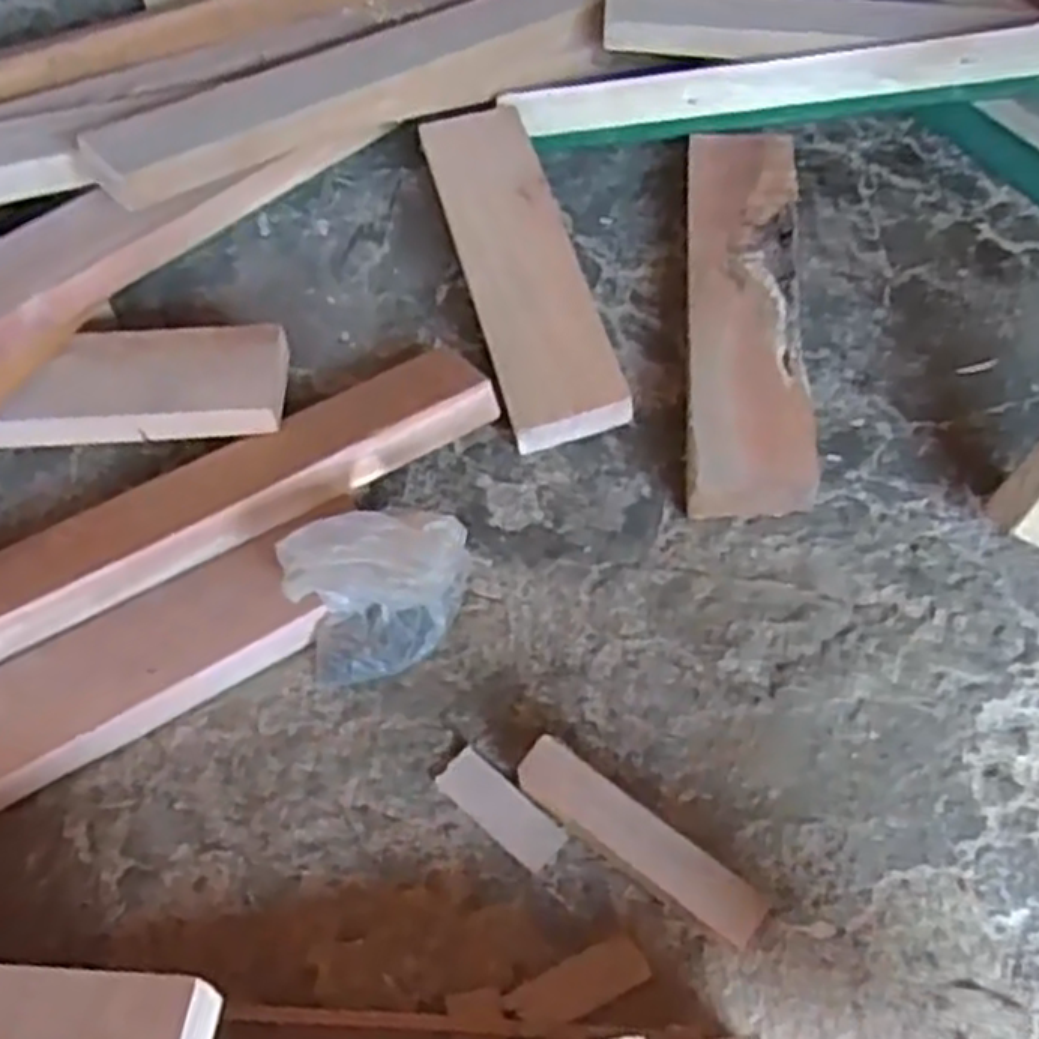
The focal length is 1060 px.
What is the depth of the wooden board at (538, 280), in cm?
78.7
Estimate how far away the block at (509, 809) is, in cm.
60.4
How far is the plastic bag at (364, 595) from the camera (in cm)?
64.3
